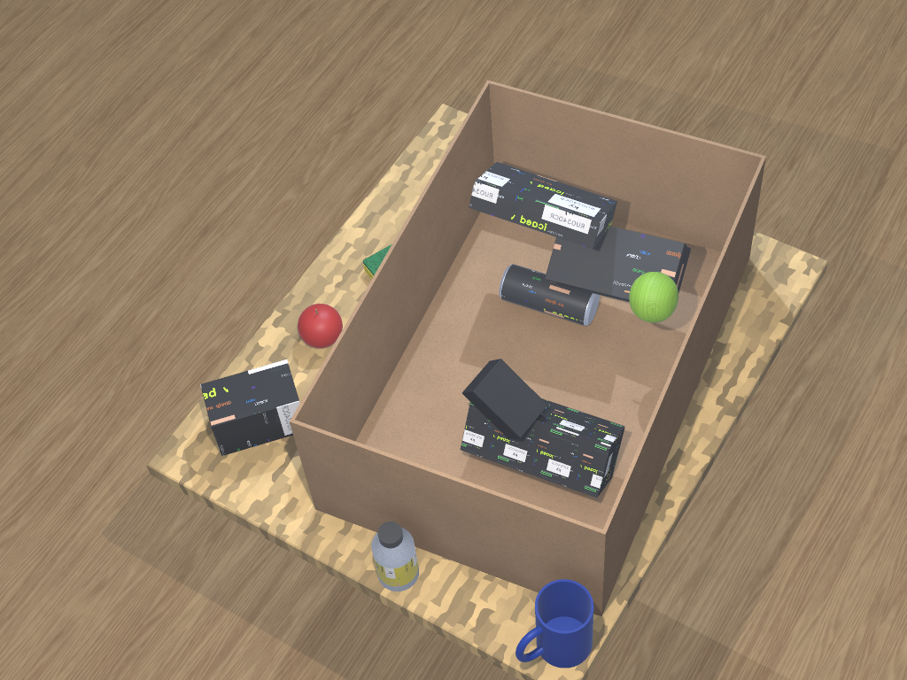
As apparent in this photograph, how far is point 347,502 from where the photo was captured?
1.89 metres

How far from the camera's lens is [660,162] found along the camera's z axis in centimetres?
204.6

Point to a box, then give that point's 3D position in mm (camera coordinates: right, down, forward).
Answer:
(505, 398), at (65, 74, 1860)

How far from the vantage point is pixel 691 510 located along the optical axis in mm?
2963

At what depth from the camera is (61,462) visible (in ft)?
10.24

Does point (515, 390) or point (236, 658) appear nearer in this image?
point (515, 390)

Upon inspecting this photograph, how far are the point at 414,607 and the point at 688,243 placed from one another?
682mm

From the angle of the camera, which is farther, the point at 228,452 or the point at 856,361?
the point at 856,361

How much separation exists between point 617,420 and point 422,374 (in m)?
0.28

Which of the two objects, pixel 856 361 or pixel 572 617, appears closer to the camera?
pixel 572 617

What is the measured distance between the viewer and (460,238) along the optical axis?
7.083 feet

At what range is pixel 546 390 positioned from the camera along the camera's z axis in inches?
79.78

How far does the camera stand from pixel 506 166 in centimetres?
201.9

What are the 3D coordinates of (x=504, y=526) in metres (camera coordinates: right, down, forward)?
(0.060, 0.220, 1.748)

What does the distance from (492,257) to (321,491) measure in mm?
472

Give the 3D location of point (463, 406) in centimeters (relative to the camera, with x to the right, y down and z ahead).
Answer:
(1.4, 9.1, 202.0)

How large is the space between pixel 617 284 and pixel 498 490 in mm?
318

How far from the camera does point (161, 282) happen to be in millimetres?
3378
